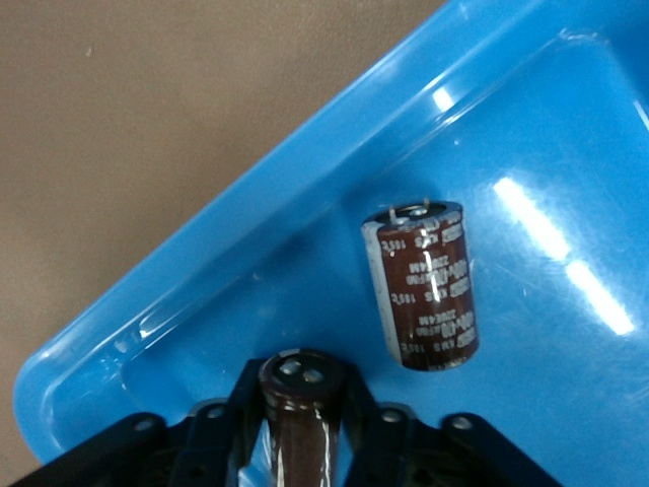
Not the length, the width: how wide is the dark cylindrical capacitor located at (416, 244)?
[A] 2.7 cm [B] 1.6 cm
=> A
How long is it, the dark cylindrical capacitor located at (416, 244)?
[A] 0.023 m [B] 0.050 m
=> B
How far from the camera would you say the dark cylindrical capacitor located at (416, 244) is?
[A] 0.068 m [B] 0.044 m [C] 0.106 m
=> C
